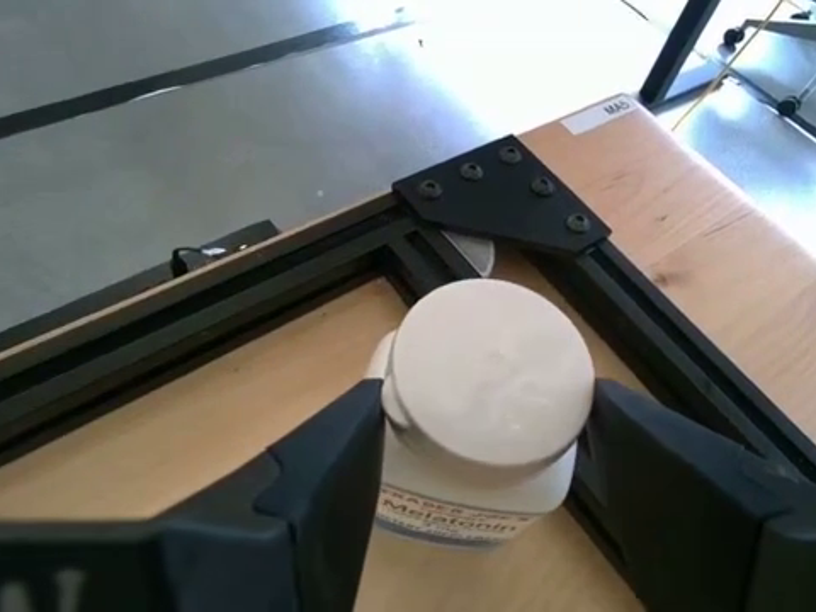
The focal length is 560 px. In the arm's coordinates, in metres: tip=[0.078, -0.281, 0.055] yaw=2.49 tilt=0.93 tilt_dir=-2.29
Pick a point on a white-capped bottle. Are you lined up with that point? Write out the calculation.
White-capped bottle: at (483, 408)
Where the gripper would land, going straight down: (500, 400)
Gap right in the image ~ -0.004 m
Gap up in the image ~ -0.004 m
Image right, in the arm's axes = (cos(yaw), sin(yaw)) = (cos(2.49), sin(2.49)) = (-0.795, 0.606)
Image up, in the arm's axes = (-sin(yaw), cos(yaw)) = (-0.606, -0.795)
Move = gap right * image right + gap up * image up = -0.004 * (-0.795, 0.606) + (-0.004) * (-0.606, -0.795) = (0.006, 0.001) m
Target = tip + move = (0.078, -0.281) + (0.006, 0.001) = (0.084, -0.280) m
Distance to move = sqrt(0.006**2 + 0.001**2) = 0.006 m
Lined up (within 0.02 m)? 0.006 < 0.02, so yes
